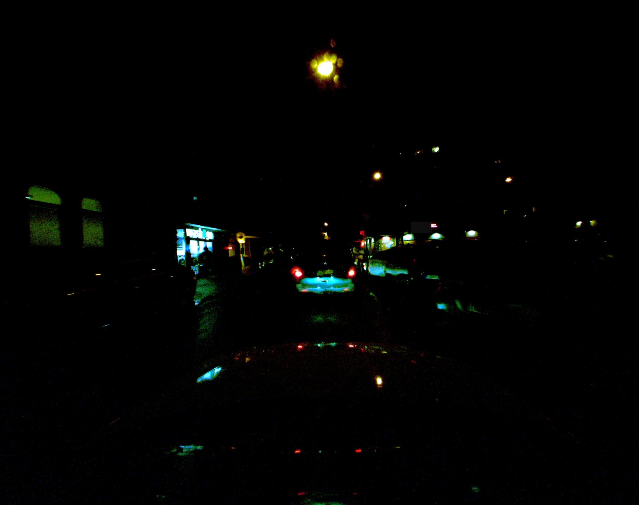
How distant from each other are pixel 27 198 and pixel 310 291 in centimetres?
809

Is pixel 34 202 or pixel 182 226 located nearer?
pixel 34 202

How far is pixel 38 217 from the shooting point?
23.1ft

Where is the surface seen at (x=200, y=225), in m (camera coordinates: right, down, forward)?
(-6.83, -1.40, 13.17)

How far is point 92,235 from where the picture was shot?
8623mm

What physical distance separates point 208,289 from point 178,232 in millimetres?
5074

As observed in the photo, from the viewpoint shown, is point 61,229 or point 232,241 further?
point 232,241

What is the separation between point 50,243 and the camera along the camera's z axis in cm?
735

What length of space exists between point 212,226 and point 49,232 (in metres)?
7.42

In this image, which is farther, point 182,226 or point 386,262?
point 182,226

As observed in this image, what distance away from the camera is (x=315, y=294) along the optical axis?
7.02 meters

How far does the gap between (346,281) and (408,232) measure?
112 feet

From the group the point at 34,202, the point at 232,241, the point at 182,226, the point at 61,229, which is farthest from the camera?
the point at 232,241

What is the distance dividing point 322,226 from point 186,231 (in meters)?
9.64

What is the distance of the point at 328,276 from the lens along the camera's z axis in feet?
23.0

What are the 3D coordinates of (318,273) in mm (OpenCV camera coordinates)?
(-154, 661, 7032)

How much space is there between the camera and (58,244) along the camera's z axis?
24.8 feet

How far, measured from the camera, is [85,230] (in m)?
8.21

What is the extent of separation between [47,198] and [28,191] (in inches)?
107

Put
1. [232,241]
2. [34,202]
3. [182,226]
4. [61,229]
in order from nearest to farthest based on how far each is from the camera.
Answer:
[34,202] → [61,229] → [182,226] → [232,241]

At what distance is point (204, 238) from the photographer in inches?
621

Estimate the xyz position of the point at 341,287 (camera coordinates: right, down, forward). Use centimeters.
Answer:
(50, 105, 695)

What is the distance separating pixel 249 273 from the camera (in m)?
17.2
